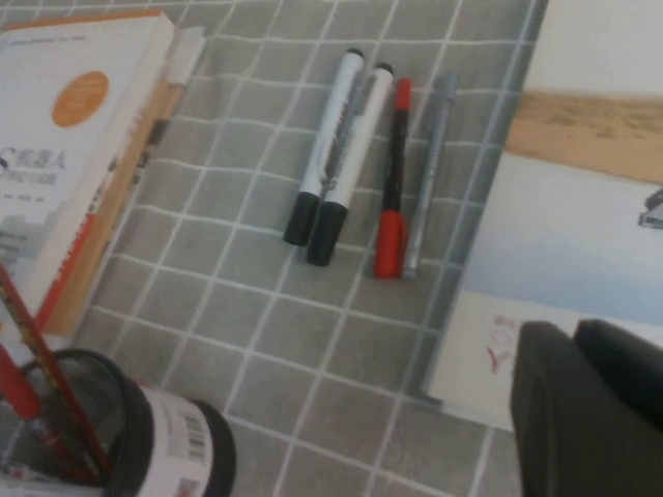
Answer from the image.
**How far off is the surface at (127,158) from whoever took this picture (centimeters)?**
46.1 cm.

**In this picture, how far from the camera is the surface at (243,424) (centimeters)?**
35.0 cm.

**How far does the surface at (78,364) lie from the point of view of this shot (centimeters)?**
29.2 cm.

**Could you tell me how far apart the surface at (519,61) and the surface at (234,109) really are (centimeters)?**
19.9 cm.

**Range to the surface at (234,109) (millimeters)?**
460 mm.

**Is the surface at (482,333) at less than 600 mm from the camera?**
Yes.

